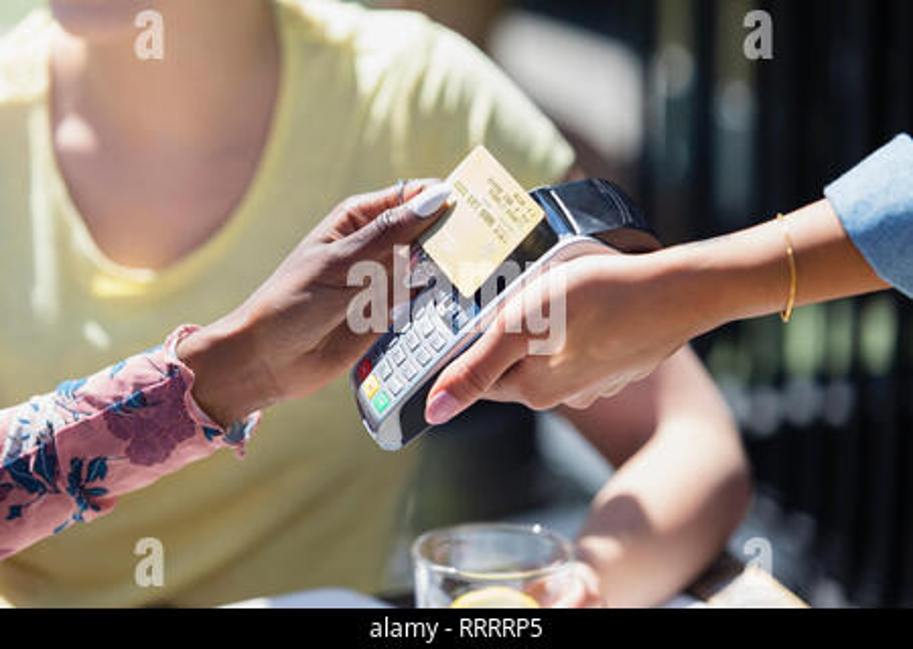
(1) How far does the card reader keypad extend at its longest?
Solution: Approximately 6.5 centimetres.
(2) Figure out the length of the payment terminal.
Solution: Approximately 15.8 centimetres.
